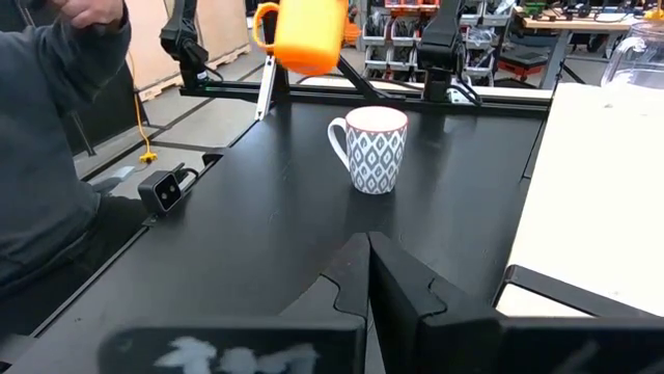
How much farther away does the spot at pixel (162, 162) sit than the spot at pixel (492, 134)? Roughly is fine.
158 centimeters
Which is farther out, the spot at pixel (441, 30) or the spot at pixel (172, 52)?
the spot at pixel (172, 52)
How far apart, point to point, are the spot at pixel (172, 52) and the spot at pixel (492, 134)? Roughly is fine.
71 centimeters
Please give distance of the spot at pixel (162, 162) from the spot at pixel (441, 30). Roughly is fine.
207 centimeters
